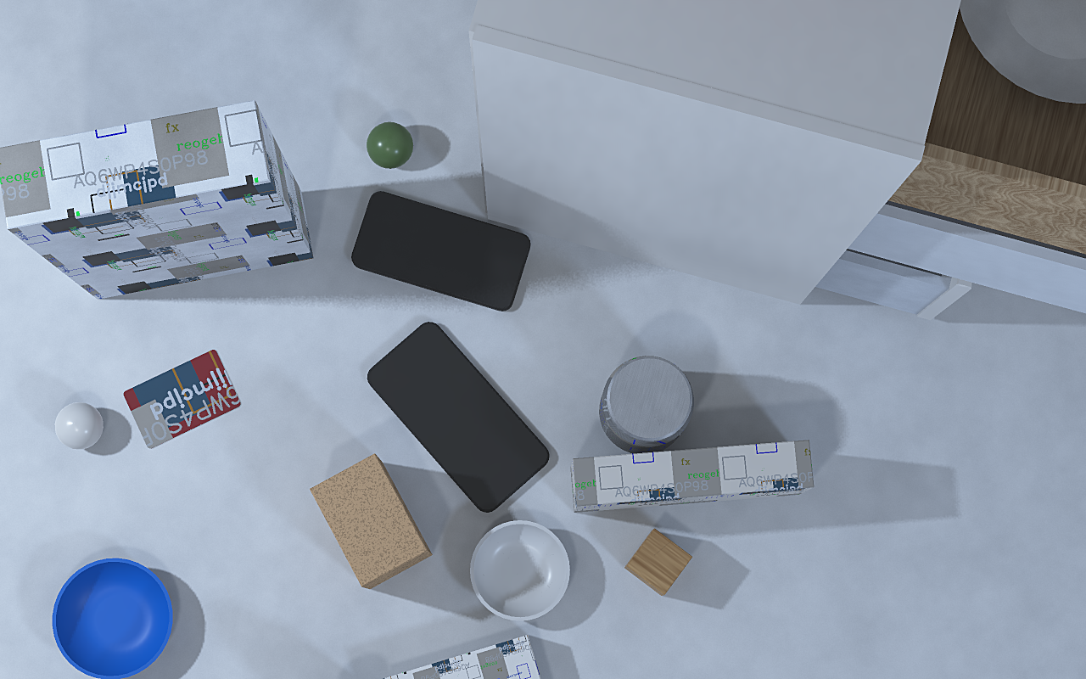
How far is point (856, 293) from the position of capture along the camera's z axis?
63.24 inches

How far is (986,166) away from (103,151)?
60.9 centimetres

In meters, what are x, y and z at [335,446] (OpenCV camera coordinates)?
(-0.175, 0.090, 1.611)

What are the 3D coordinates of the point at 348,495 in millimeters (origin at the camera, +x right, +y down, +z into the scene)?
(-155, 124, 1520)

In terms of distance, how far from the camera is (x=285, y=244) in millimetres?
1559

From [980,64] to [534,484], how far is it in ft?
1.73

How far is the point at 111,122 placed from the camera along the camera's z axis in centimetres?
165.2

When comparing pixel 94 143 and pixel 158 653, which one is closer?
pixel 94 143

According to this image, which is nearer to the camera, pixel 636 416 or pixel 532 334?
pixel 636 416

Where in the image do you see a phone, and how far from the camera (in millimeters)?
[441, 250], 1629 millimeters

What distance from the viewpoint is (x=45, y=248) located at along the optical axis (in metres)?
1.42

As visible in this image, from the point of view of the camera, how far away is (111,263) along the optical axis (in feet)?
4.95

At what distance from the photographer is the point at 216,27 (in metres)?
1.67

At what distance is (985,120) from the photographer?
1.31m

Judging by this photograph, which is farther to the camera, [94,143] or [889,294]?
[889,294]

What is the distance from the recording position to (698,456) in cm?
152.5

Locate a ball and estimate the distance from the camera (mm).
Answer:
(389,145), 1611 mm

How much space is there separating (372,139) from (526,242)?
0.514ft

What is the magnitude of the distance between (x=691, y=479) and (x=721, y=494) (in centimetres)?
2.7
